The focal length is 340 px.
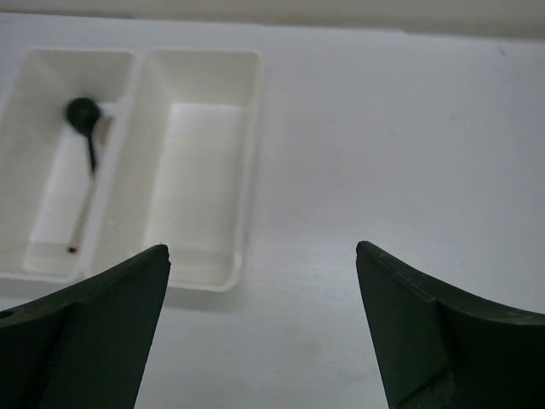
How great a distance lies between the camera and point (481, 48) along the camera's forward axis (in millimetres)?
478

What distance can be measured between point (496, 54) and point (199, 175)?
17.66 inches

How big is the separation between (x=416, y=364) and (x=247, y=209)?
32.9 centimetres

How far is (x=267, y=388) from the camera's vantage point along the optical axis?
0.35 meters

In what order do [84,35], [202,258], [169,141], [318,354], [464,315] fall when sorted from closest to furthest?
[464,315] → [318,354] → [202,258] → [169,141] → [84,35]

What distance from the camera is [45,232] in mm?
408

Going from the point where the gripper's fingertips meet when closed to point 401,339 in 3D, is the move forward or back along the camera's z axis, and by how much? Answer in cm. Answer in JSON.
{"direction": "back", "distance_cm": 5.3}

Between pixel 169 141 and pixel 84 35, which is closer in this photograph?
pixel 169 141

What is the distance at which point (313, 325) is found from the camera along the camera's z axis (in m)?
0.36

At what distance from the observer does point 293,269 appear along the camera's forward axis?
38.5 centimetres

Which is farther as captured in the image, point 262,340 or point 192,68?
point 192,68

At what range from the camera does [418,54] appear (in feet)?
1.57

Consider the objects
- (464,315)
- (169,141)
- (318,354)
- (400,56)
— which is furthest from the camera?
(400,56)

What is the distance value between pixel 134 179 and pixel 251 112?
150 millimetres

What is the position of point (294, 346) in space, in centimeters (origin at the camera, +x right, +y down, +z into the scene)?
(2.1, 14.9, 35.8)

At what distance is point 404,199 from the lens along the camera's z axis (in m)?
0.41

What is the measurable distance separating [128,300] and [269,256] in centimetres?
28.8

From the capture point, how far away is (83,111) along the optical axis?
17.20 inches

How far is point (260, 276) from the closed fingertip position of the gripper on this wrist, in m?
0.24

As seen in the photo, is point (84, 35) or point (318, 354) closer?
point (318, 354)

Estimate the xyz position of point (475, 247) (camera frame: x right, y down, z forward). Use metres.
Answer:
(0.232, 0.047, 0.384)

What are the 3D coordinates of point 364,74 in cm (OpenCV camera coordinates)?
(12.7, -18.6, 47.0)

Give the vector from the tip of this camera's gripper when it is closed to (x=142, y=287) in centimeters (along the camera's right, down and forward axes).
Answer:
(-4.1, 0.9, -3.1)

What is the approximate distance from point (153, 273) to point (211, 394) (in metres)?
0.28

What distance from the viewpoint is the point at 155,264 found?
13.1 centimetres

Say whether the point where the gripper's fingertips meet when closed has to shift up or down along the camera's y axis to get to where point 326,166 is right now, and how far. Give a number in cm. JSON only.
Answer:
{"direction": "up", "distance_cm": 7.0}

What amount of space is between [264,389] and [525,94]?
0.50 meters
